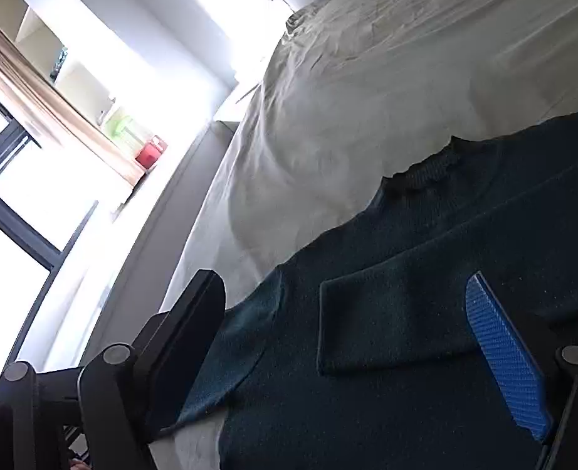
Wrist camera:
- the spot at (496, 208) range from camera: 29.6 cm
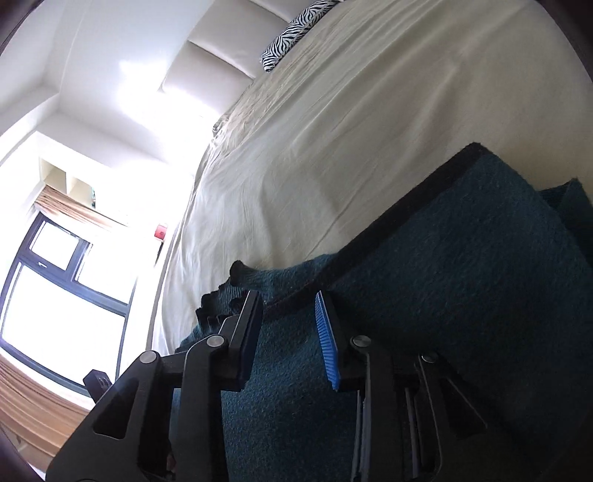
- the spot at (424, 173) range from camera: 12.0 cm
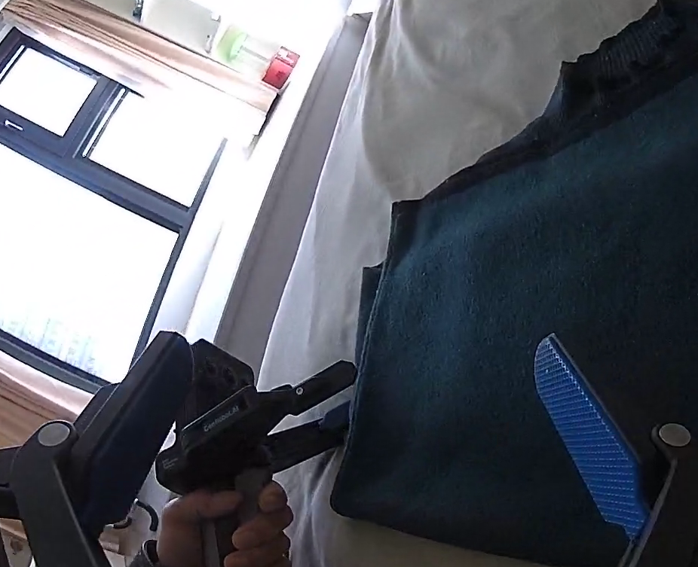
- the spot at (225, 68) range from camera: 250.7 cm
